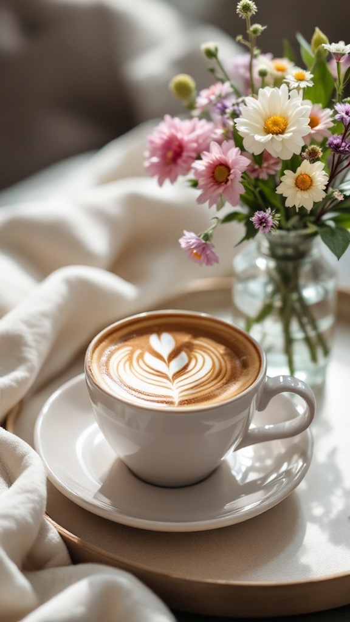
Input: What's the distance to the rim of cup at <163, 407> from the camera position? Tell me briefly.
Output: About 50.9 cm.
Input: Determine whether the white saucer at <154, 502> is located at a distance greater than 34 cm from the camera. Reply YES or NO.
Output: YES.
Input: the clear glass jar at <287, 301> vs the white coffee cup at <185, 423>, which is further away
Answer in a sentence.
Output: The clear glass jar is further away.
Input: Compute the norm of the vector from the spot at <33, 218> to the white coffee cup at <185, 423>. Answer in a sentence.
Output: They're about 27.3 cm apart.
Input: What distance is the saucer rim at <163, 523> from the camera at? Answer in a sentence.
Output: I'd say 50.1 cm.
